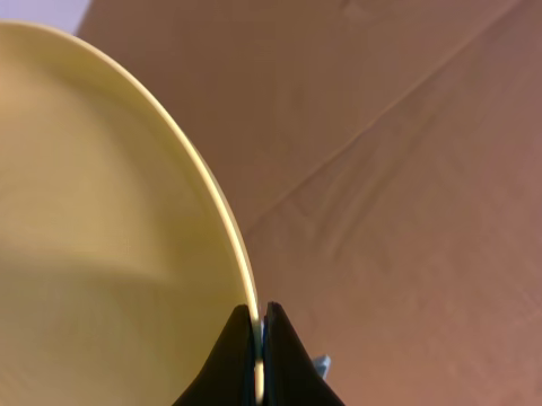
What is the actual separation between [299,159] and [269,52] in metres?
0.133

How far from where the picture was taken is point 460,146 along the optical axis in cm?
39.0

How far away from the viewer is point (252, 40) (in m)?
0.434

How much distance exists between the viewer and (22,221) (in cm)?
10.7

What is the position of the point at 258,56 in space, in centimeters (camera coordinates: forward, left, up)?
(43.9, 1.6, 17.6)

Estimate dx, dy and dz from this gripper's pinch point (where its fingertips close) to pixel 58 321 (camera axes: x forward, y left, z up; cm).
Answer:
(1.7, 6.2, -0.3)

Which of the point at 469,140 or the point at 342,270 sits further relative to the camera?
the point at 342,270

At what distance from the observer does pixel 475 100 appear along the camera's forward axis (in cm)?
37.2

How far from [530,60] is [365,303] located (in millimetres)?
322

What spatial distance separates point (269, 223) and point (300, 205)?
0.180 feet

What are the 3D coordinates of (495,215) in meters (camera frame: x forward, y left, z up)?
(0.399, -0.237, -0.014)

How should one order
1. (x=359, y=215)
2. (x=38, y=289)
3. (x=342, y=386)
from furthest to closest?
1. (x=342, y=386)
2. (x=359, y=215)
3. (x=38, y=289)

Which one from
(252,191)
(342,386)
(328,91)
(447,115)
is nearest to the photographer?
(447,115)

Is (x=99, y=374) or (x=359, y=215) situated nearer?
(x=99, y=374)

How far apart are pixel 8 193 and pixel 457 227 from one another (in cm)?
42.4

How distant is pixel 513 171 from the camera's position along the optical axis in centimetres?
38.0

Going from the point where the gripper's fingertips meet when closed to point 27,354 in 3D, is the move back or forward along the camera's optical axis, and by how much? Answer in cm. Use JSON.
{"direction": "forward", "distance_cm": 2.0}

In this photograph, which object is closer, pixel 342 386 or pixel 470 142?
pixel 470 142

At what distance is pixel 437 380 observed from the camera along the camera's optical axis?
1.604 feet

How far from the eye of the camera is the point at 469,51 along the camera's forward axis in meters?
0.361

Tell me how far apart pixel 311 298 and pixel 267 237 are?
10.6 cm

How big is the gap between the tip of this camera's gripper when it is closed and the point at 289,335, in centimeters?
2.3

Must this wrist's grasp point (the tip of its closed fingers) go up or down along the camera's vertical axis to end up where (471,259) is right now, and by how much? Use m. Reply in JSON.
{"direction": "down", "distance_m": 0.030}

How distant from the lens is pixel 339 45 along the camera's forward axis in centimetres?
40.1

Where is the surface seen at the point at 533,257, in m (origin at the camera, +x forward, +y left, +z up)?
(0.399, -0.276, -0.058)

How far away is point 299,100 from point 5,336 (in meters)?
0.382

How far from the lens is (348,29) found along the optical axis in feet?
1.289
